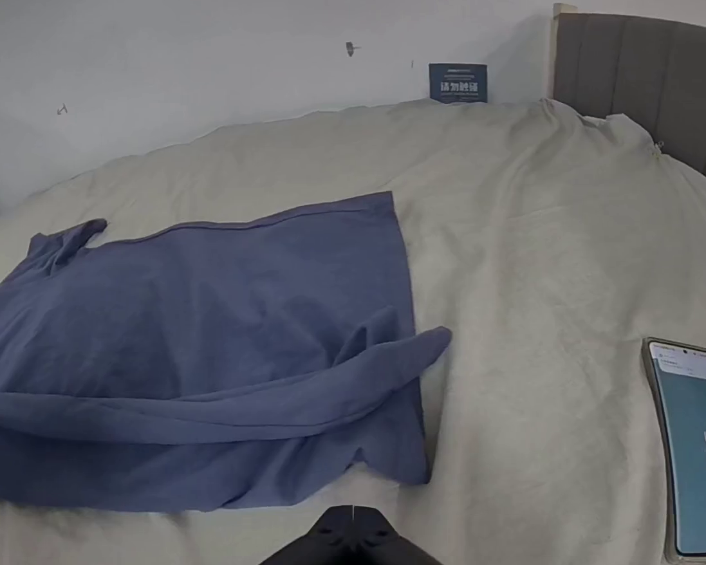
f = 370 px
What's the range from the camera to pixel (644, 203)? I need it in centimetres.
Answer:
36.1 centimetres.
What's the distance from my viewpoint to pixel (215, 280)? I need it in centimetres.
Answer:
Looks like 32.0 centimetres.
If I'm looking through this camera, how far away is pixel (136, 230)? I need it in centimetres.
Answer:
46.4 centimetres.
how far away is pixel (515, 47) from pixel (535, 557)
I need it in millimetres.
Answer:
Looks like 1229 millimetres.
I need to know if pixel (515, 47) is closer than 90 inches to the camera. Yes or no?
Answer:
Yes.
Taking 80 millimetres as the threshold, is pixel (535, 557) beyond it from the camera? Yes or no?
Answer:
Yes.
